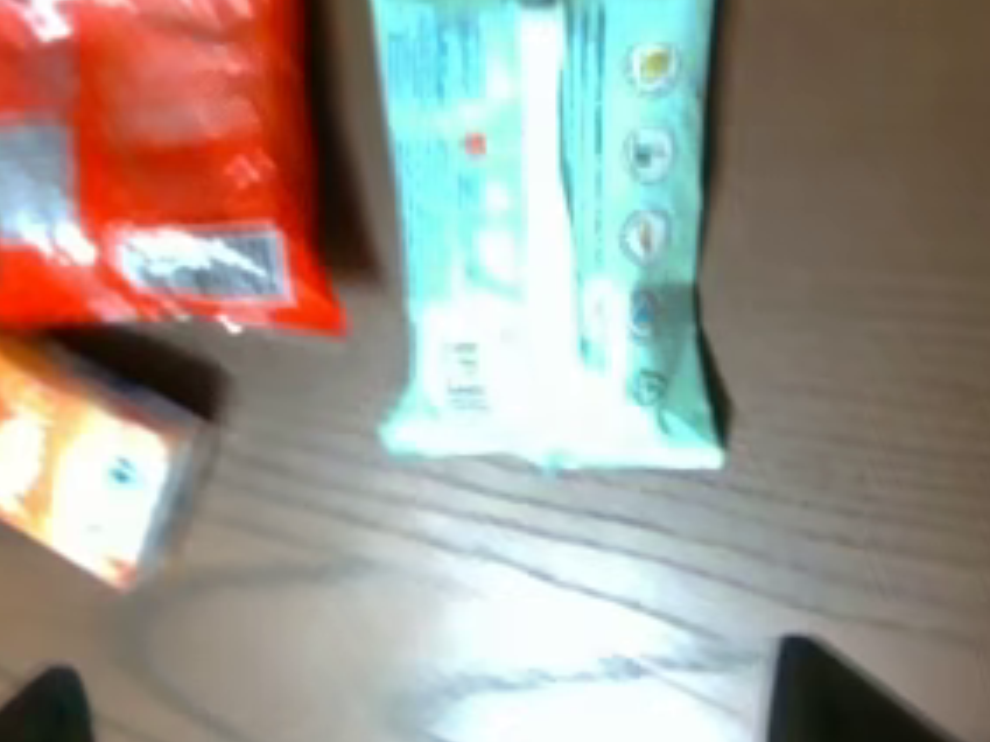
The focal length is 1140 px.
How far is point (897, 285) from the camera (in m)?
0.263
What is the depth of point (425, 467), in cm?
31.3
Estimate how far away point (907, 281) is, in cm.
26.3
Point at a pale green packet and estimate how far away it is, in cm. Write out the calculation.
Position in the image: (543, 26)
Endpoints: (400, 189), (701, 189)
Size in pixels = 701 − 400 = 301 px
Physical size ≈ 7.0 cm
Depth = focal length × physical size / size in pixels = 1140 × 7.0 / 301 = 26.5 cm
